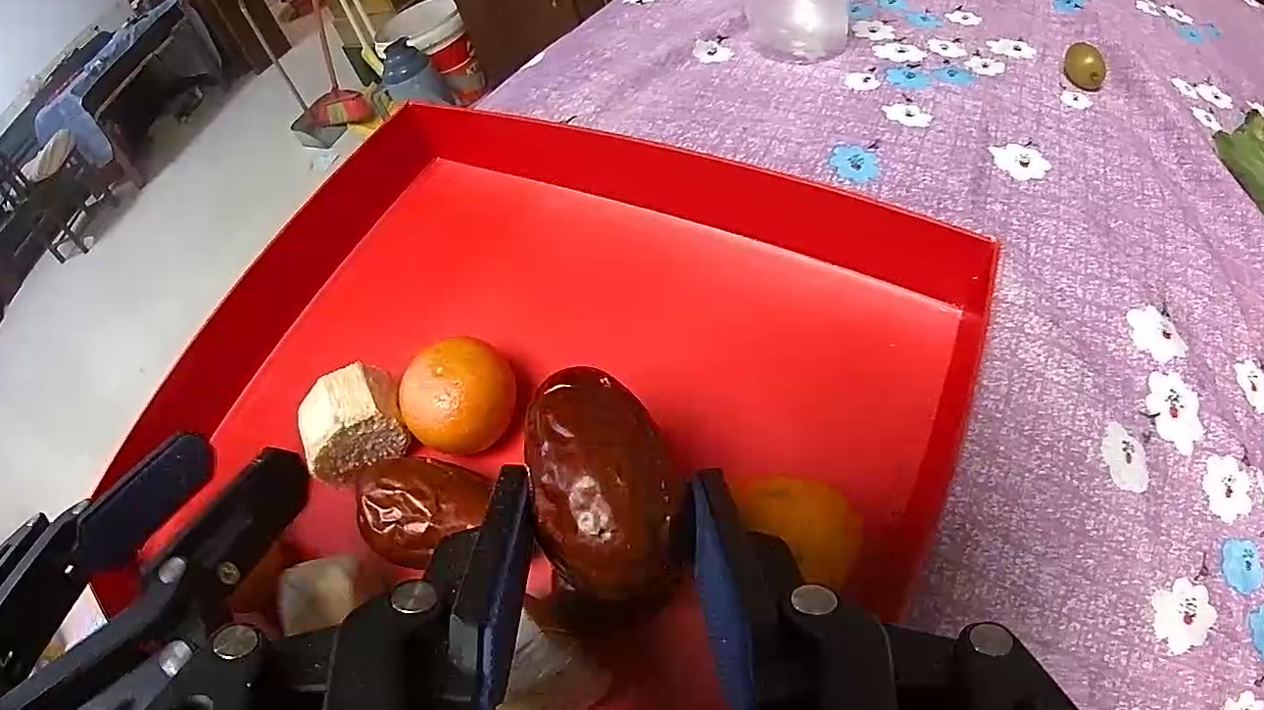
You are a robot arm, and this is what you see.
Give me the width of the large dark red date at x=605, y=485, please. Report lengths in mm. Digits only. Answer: 27
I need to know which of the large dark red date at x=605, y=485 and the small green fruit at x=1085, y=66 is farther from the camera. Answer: small green fruit
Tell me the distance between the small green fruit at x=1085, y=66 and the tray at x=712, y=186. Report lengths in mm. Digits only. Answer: 219
